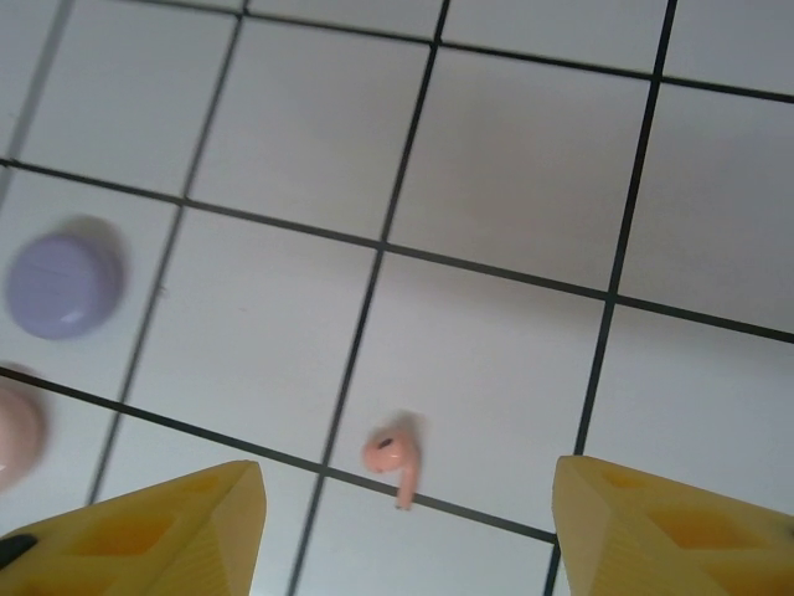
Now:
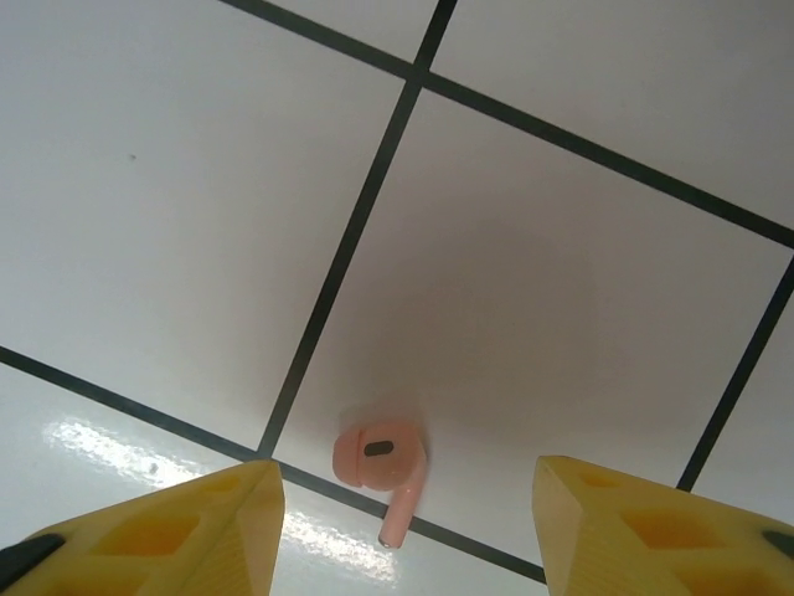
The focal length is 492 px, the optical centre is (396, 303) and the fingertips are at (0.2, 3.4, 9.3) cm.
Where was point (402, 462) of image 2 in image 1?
[398, 449]
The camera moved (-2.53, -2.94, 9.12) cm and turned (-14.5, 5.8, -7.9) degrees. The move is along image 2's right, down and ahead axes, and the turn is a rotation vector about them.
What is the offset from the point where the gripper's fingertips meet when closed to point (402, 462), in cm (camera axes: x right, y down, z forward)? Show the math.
Same point in image 1: (398, 449)
Lens distortion: small
With the camera's turn undone = (398, 449) rotated by (14.5, -5.8, 7.9) degrees = (338, 317)
Disparity in y = 317 - 462 = -145 px
Pixels from centre = 317 - 303 = 14 px
Depth = (focal length * move down - pixels from centre * move ahead) / disparity = (492 * (-2.94) - 14 * 9.12) / (-145) = (-1446.48 - 127.68) / (-145) = -1574.16 / (-145) = 10.9 cm
Right of the camera = (x - centre x) * depth / focal length = (402 - 396) * 10.9 / 492 = 0.1 cm
Down from the camera = (y - centre y) * depth / focal length = (462 - 303) * 10.9 / 492 = 3.5 cm
Offset = (right, down, depth) - fingertips = (0.1, 3.5, 10.9) - (0.2, 3.4, 9.3) = (-0.1, 0.1, 1.6) cm
If I closed now, would that point be between the fingertips? maybe
